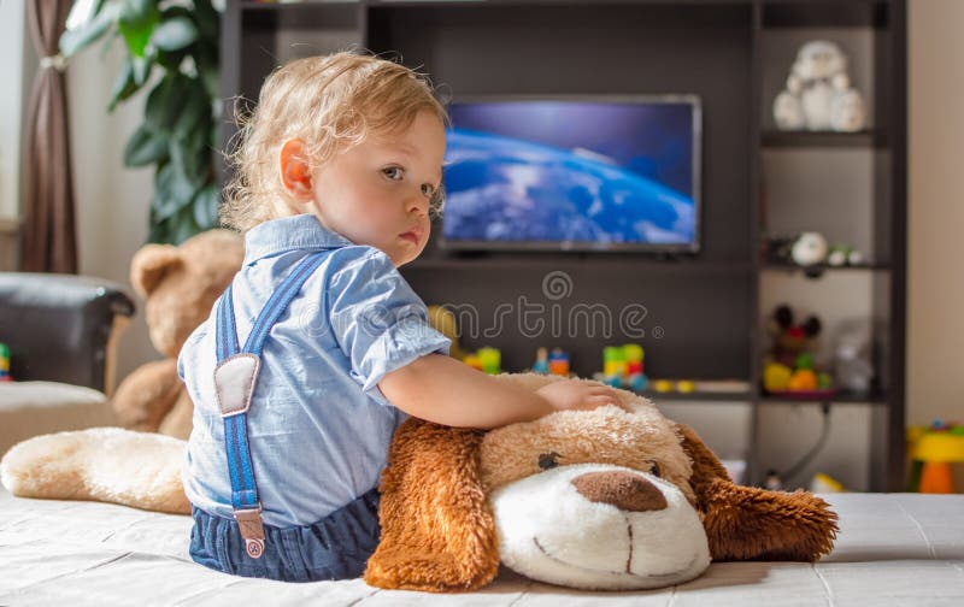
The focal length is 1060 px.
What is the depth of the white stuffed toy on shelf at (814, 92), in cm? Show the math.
Opposite edges: (772, 110), (867, 110)
True size ≈ 29.1 cm
Size in pixels = 867 - 772 = 95 px
Depth = focal length * true size / size in pixels = 1060 * 29.1 / 95 = 324.7 cm
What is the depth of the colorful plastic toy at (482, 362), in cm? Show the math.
Opposite edges: (462, 359), (501, 359)
True size ≈ 12.4 cm
Size in pixels = 501 - 462 = 39 px
Depth = focal length * true size / size in pixels = 1060 * 12.4 / 39 = 337.0 cm
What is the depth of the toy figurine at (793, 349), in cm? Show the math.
Opposite edges: (787, 304), (787, 394)
True size ≈ 28.2 cm
Size in pixels = 394 - 304 = 90 px
Depth = focal length * true size / size in pixels = 1060 * 28.2 / 90 = 332.1 cm
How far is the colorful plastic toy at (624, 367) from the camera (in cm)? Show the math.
Opposite edges: (634, 343), (634, 391)
True size ≈ 14.8 cm
Size in pixels = 391 - 343 = 48 px
Depth = focal length * true size / size in pixels = 1060 * 14.8 / 48 = 326.8 cm
